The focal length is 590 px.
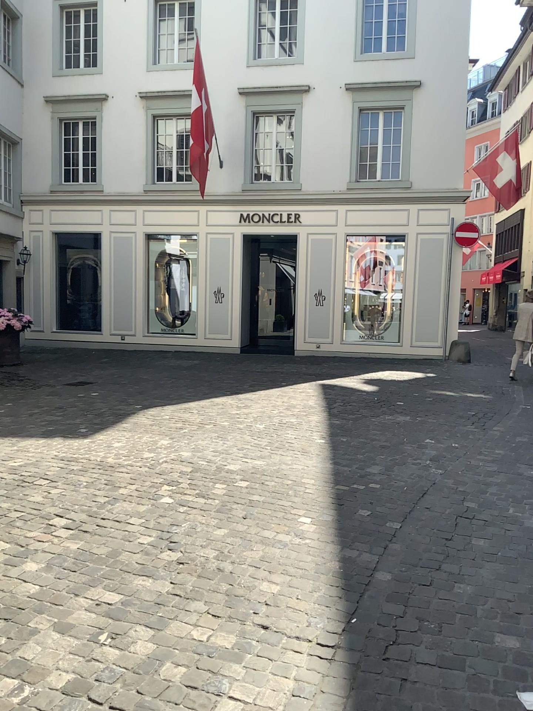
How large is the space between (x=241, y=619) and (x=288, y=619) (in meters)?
0.21

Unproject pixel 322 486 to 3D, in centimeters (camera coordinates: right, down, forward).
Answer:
(40, 97, 432)

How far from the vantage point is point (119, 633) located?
245 centimetres

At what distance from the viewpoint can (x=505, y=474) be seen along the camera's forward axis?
4734mm

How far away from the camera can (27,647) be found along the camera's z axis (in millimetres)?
2344

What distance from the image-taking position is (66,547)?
3.19 meters

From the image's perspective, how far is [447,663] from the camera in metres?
2.31

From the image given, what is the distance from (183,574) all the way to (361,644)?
96 centimetres

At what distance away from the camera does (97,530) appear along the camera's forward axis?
3.42 metres

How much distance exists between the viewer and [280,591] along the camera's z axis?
2830 millimetres

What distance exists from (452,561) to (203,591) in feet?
4.48

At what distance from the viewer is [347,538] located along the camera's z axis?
136 inches

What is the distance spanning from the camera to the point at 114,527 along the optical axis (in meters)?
3.46

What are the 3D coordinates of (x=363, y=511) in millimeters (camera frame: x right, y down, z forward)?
(630, 1033, 3885)

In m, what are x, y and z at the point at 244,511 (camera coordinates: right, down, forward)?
(-0.15, 1.01, 3.79)
